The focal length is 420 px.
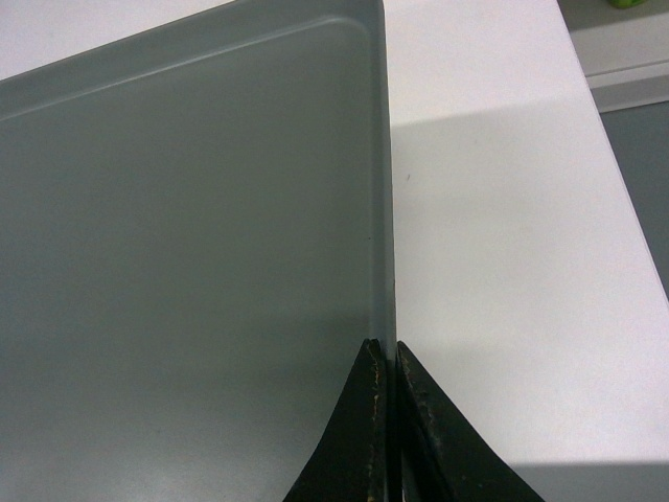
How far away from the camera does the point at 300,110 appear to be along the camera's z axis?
15.8 cm

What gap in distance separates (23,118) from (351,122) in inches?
7.65

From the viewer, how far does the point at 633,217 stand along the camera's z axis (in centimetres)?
23.4

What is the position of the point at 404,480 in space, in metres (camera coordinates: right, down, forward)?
(0.012, 0.045, 0.085)

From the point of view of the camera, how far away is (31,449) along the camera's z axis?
0.131 metres

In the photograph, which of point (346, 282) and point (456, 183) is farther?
point (456, 183)

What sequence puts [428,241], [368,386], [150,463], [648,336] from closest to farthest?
[368,386], [150,463], [648,336], [428,241]

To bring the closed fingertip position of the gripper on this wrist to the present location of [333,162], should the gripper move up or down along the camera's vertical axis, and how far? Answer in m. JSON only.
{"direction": "up", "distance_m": 0.056}

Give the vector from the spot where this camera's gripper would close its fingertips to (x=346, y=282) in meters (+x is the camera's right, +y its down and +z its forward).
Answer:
(-0.008, -0.016, 0.019)

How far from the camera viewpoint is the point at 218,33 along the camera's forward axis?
18.6cm

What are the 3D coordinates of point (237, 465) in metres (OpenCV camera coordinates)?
(-0.027, 0.053, 0.107)

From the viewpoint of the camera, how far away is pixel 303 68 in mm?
168

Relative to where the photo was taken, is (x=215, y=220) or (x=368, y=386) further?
(x=215, y=220)

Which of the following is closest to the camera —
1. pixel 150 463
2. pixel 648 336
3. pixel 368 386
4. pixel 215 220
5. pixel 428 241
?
pixel 368 386

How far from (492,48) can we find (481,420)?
0.867 ft

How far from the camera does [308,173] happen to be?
0.143 m

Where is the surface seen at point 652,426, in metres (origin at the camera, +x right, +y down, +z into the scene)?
(0.142, 0.076, 0.191)

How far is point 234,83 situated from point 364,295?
11.9 centimetres

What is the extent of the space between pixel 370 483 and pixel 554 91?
30.0 centimetres

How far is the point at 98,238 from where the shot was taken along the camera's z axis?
0.542 feet

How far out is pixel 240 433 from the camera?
0.363ft

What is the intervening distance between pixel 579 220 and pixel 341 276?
184 millimetres

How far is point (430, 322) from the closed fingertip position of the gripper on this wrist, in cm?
14.3

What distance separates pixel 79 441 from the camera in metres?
0.126

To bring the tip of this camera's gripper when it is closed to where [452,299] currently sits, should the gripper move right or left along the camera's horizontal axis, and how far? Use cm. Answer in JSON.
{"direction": "right", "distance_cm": 5.3}

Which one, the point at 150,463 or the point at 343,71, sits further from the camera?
the point at 343,71

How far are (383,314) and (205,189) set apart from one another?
9.1 centimetres
